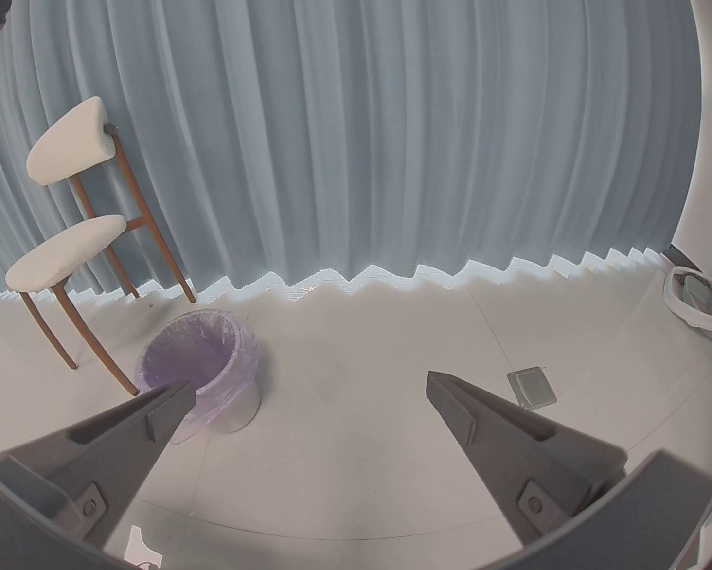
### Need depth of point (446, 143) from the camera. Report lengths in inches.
~26.5 inches

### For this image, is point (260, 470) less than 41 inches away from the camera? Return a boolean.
true

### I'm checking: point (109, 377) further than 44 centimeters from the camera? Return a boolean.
true

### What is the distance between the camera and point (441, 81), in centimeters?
~55.9 centimeters

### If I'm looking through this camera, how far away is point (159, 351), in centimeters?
~44.6 centimeters

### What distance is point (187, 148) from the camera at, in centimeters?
~56.0 centimeters

